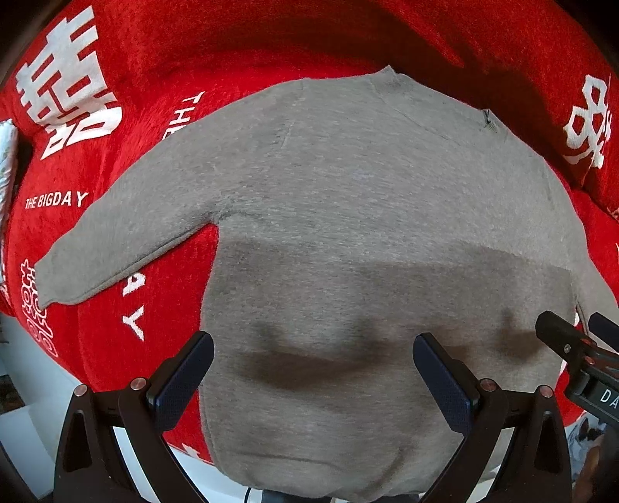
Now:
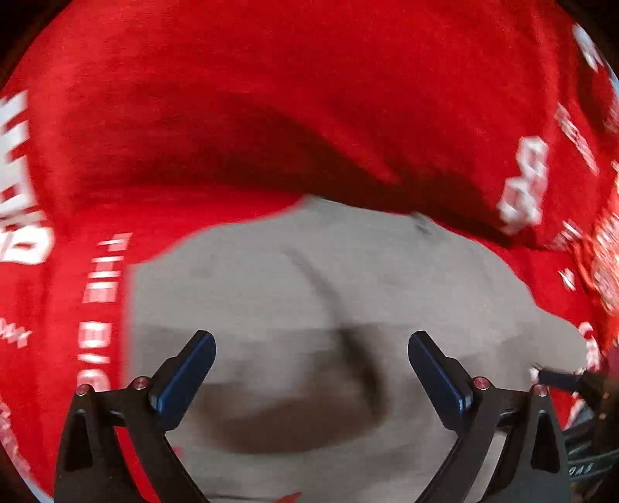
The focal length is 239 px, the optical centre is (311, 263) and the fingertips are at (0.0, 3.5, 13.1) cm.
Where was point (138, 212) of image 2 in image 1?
[217, 74]
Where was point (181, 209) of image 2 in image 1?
[262, 70]
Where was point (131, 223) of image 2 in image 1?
[209, 83]
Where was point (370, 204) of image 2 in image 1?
[439, 85]
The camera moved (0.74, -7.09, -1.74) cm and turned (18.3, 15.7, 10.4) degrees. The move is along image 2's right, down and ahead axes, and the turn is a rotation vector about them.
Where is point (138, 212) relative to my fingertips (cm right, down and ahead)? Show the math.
Same point in image 1: (217, 74)
Lens distortion: too large to triangulate
Depth by eye ≈ 24.0 cm
Right of the camera ≈ -22.0 cm
Down from the camera ≈ -6.5 cm
From the fingertips = (right, down, depth) − fingertips = (-22.0, -6.5, 24.0) − (0.0, 3.5, 13.1) = (-22.0, -10.0, 10.9) cm
Between the fingers? no
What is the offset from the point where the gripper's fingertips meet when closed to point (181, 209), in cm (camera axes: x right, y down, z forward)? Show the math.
Same point in image 1: (262, 70)
Lens distortion: too large to triangulate
Depth by eye ≈ 25.3 cm
Right of the camera ≈ -15.7 cm
Down from the camera ≈ -6.4 cm
From the fingertips = (right, down, depth) − fingertips = (-15.7, -6.4, 25.3) − (0.0, 3.5, 13.1) = (-15.7, -9.9, 12.2) cm
Between the fingers? no
